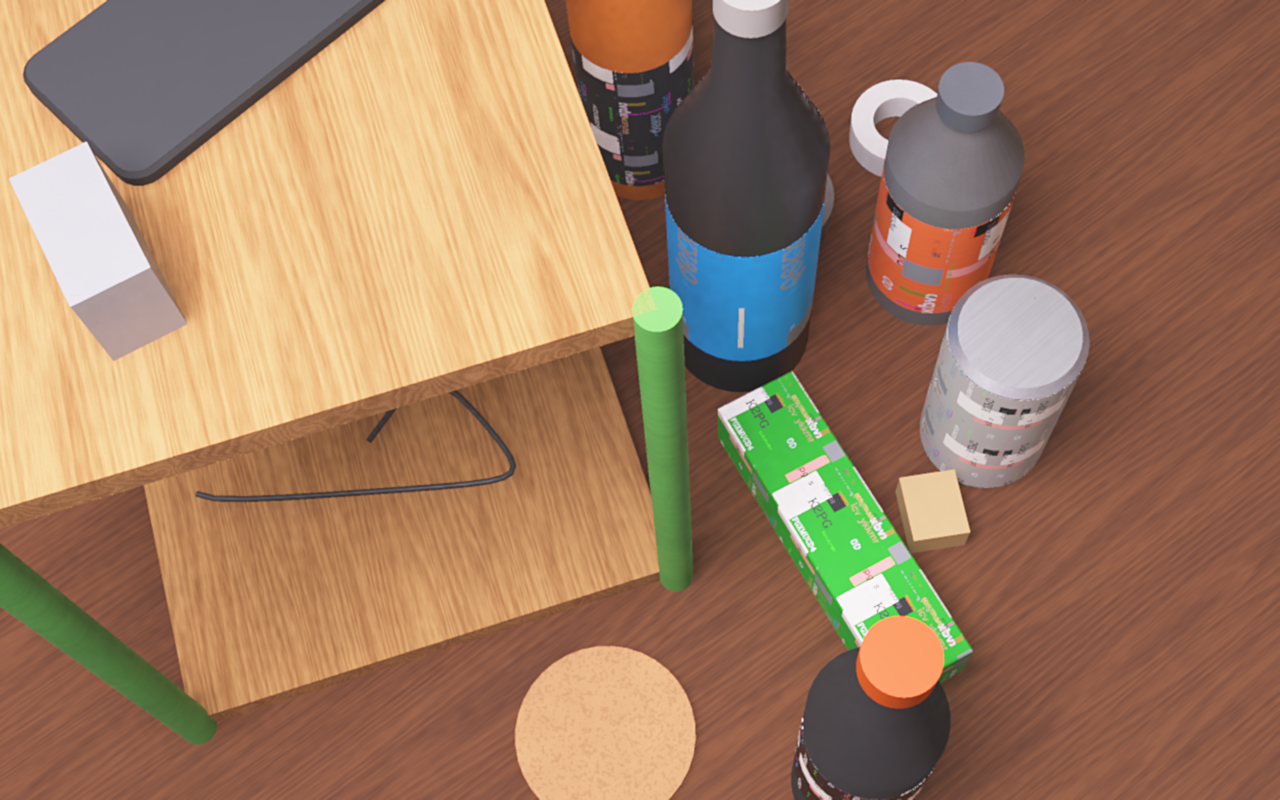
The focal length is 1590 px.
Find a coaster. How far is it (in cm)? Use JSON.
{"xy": [605, 728], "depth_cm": 79.5}
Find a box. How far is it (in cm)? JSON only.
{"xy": [830, 518], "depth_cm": 79.9}
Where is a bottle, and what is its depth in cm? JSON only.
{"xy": [943, 197], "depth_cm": 77.0}
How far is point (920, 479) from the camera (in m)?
0.826
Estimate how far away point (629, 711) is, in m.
0.798
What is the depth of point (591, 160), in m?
0.585
